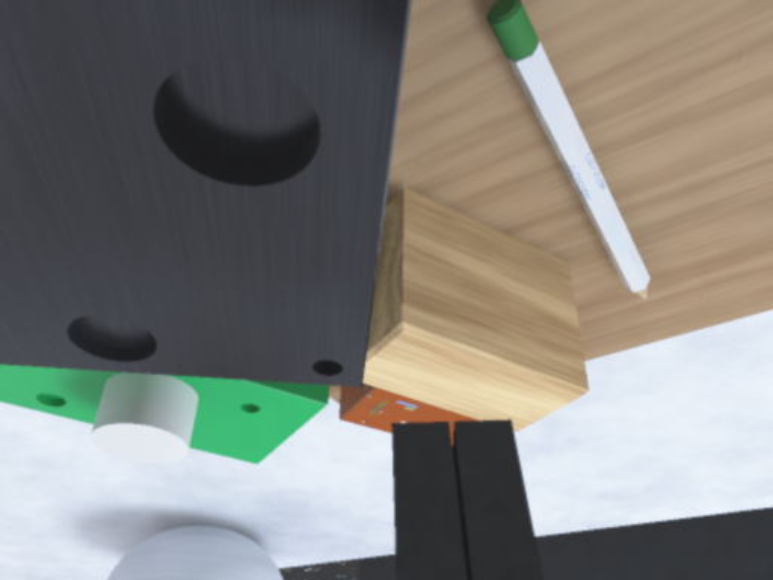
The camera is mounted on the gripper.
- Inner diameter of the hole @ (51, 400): 1 cm
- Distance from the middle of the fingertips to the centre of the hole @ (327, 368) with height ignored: 4 cm
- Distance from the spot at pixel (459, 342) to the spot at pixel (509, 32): 8 cm
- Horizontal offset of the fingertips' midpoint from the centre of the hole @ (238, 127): 5 cm
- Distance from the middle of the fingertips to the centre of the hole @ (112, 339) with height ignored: 8 cm
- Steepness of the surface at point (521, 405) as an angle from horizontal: 0°
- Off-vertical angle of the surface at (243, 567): 21°
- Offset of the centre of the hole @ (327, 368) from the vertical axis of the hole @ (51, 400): 12 cm
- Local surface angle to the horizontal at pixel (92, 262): 0°
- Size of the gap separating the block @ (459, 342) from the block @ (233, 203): 1 cm
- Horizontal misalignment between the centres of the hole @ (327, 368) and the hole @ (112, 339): 5 cm
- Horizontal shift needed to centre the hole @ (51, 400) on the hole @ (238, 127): 17 cm
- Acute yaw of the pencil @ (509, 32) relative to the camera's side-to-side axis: 60°
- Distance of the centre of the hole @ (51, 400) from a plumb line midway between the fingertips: 16 cm
